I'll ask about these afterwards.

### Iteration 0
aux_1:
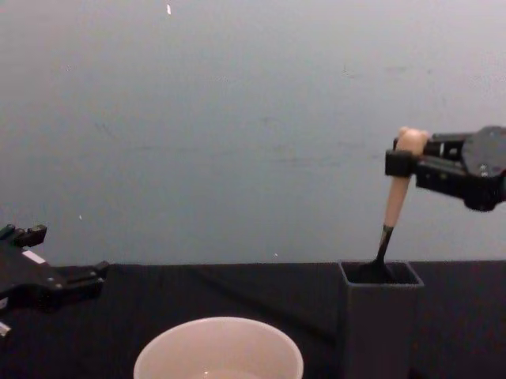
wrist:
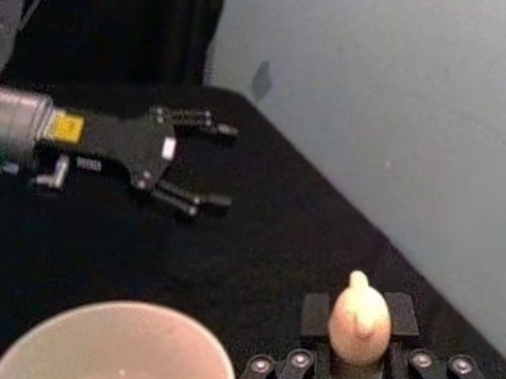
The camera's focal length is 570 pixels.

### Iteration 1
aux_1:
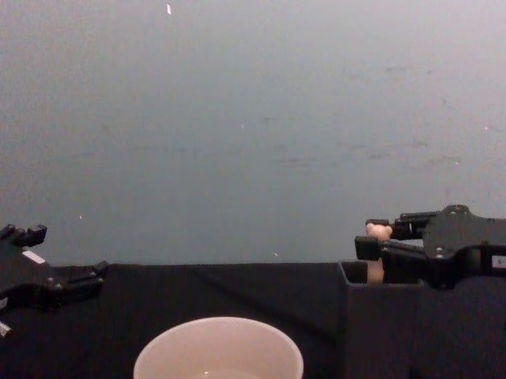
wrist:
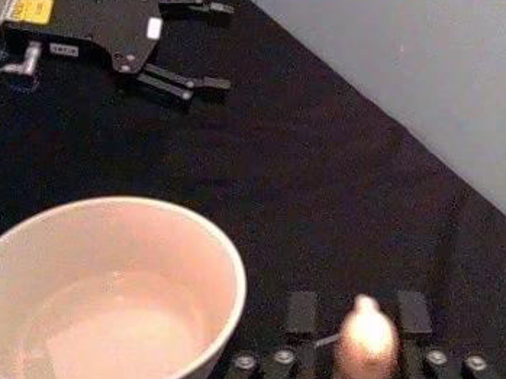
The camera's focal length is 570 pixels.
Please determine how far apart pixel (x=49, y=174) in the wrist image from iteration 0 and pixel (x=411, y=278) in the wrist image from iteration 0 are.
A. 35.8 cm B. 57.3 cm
A
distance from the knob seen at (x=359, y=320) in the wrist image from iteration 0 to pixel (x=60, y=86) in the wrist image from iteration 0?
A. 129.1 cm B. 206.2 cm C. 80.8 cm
C
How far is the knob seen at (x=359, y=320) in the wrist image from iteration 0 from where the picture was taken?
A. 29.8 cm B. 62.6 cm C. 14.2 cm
C
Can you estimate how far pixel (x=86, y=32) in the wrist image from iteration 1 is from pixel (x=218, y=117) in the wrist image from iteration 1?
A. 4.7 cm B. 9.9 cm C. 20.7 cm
C
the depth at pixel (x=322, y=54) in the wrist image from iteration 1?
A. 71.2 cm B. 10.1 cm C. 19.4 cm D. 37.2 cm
A
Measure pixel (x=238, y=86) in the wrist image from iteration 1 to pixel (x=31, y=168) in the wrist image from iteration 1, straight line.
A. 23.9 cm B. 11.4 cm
A
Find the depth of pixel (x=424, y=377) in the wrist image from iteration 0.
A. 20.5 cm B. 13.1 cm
B
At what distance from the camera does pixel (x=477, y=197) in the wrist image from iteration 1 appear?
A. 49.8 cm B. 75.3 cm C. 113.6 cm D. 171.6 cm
A
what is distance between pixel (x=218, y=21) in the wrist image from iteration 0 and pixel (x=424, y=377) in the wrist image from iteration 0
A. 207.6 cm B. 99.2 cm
B
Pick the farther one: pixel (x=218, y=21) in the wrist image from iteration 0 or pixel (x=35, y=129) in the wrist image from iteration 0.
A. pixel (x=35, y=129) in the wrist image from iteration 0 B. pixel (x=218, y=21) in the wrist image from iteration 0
B
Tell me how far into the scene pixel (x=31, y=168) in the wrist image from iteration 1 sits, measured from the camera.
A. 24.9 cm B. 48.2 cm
B
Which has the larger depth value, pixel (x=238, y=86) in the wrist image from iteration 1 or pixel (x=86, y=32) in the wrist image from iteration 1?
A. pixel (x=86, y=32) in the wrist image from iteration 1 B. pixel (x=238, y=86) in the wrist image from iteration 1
B
